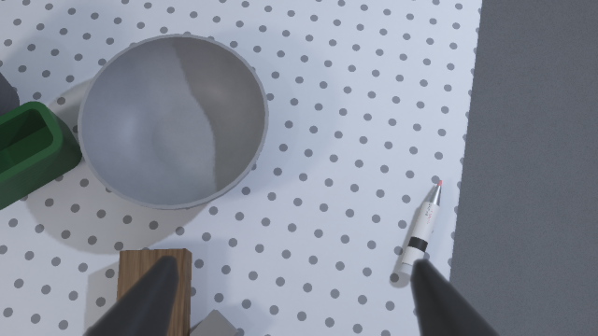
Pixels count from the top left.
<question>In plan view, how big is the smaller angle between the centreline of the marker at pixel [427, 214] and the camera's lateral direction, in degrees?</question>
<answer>66°</answer>
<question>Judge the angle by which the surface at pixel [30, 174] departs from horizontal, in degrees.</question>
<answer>90°</answer>
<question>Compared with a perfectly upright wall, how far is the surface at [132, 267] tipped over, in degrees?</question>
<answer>90°</answer>
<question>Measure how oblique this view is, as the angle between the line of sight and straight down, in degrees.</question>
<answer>17°</answer>
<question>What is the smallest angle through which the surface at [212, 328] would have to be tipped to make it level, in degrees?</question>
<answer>0°</answer>
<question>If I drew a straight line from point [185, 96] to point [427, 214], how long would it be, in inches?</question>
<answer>9.3 inches</answer>
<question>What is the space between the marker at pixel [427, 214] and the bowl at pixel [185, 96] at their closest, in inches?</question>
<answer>5.6 inches</answer>
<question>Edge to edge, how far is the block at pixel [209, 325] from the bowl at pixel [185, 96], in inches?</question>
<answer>3.1 inches</answer>
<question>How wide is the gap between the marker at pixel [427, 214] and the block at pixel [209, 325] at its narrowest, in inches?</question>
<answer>5.4 inches</answer>
